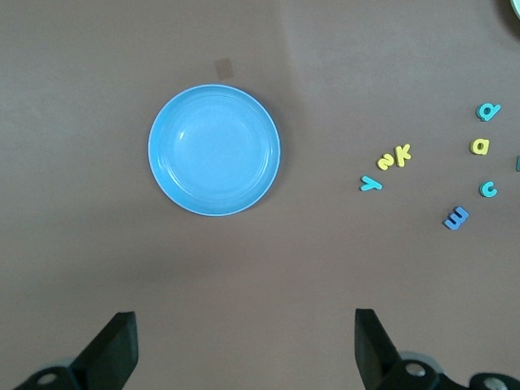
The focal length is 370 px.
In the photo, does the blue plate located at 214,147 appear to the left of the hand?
Yes
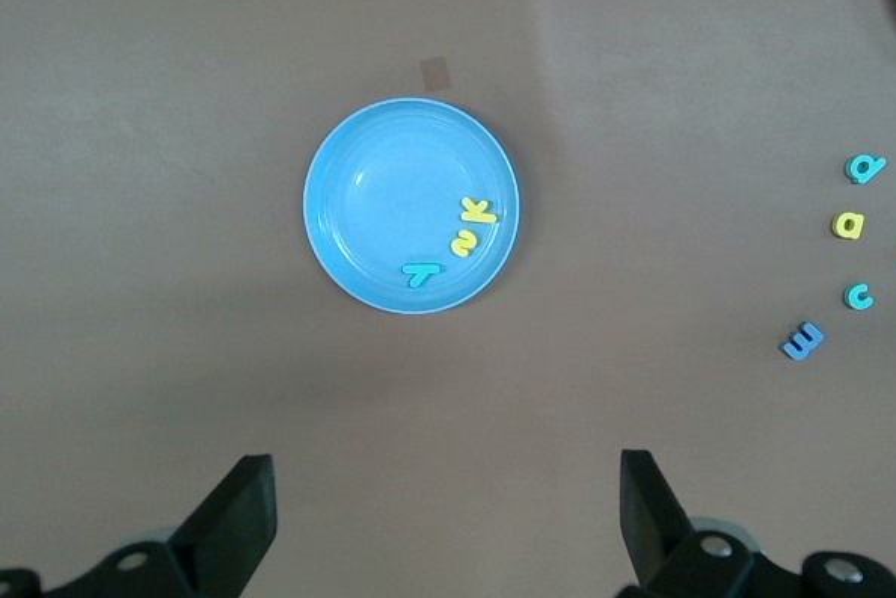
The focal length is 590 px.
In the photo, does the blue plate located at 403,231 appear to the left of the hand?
Yes
